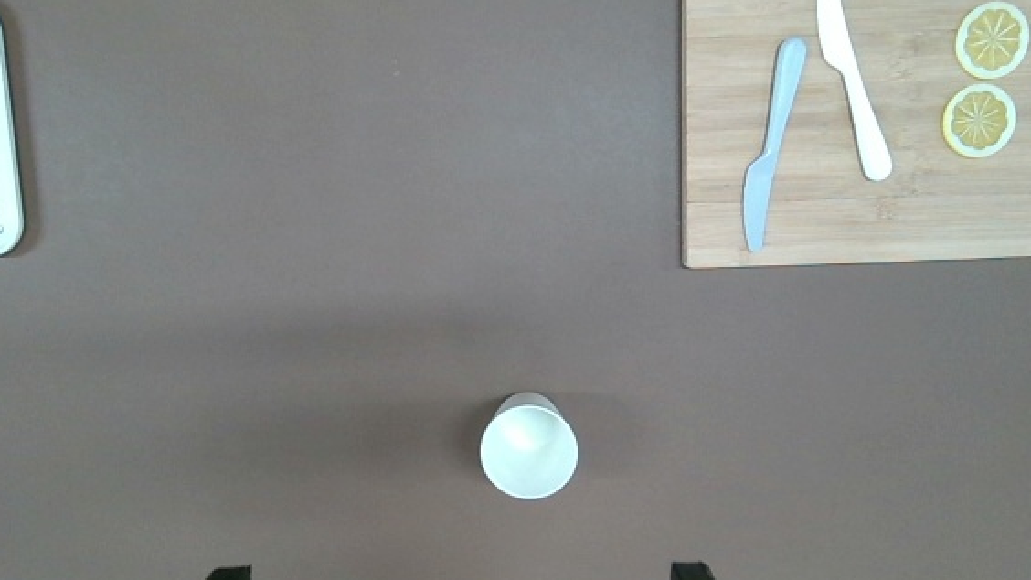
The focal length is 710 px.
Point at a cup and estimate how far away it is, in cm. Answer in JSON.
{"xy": [527, 443], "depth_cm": 57.9}
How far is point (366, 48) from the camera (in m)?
0.587
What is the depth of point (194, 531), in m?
0.656
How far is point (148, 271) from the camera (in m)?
0.618
